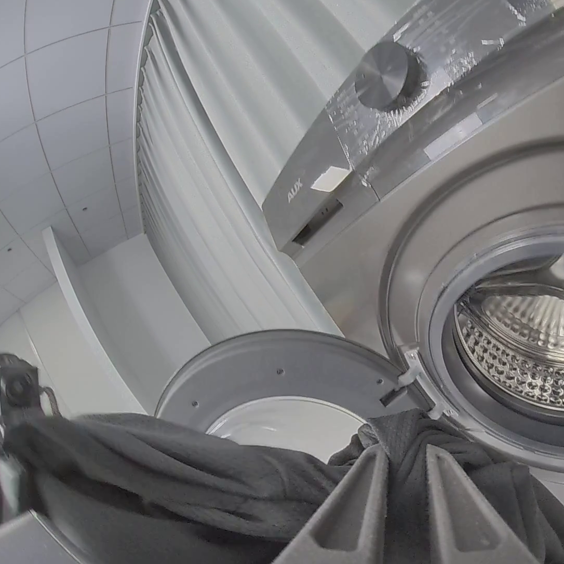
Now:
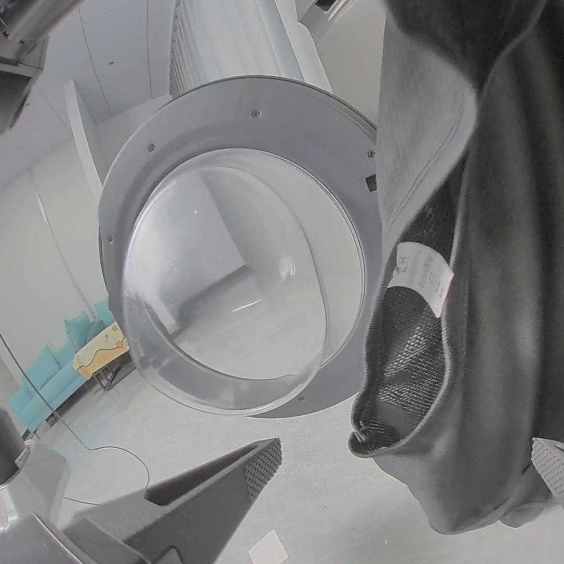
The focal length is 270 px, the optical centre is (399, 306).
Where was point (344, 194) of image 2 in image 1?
[363, 412]
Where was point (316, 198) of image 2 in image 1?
[345, 422]
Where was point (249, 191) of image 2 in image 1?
[290, 428]
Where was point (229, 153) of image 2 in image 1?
[266, 403]
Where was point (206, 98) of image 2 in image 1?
[231, 361]
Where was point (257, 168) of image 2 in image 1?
[292, 410]
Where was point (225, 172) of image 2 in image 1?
[267, 418]
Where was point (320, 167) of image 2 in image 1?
[343, 400]
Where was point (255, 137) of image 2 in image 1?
[284, 389]
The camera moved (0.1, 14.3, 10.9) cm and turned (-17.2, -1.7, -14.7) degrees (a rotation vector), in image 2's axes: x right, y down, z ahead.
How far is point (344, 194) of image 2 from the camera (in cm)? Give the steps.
Same point in image 1: (363, 412)
Lens distortion: too large to triangulate
Depth ≈ 27.2 cm
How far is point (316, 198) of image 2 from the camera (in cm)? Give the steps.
Same point in image 1: (345, 422)
Lens distortion: too large to triangulate
Depth ≈ 26.9 cm
